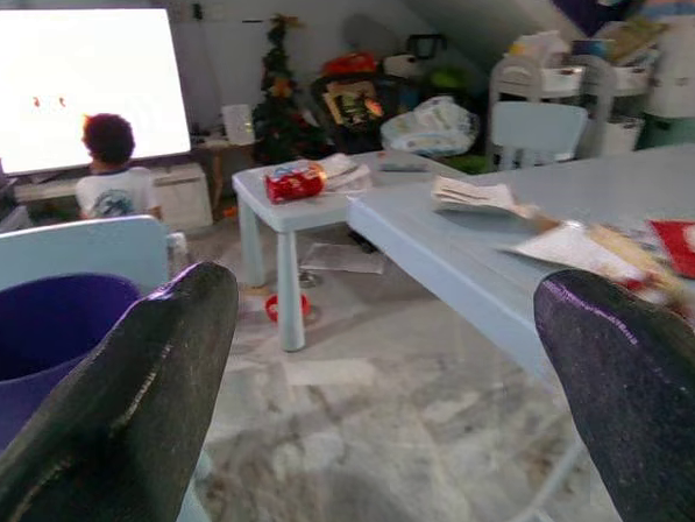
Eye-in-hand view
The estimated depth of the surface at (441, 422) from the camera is 120.1 centimeters.
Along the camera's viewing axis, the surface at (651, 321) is 7.3 centimeters out.
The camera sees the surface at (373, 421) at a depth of 121.2 centimeters.
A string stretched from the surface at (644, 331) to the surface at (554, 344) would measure 2.5 centimeters.
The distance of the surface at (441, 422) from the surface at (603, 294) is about 120.4 centimeters.
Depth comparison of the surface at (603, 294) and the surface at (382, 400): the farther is the surface at (382, 400).
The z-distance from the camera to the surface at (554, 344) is 9.5 centimeters.
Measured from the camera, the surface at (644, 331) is 7.1 centimeters away.
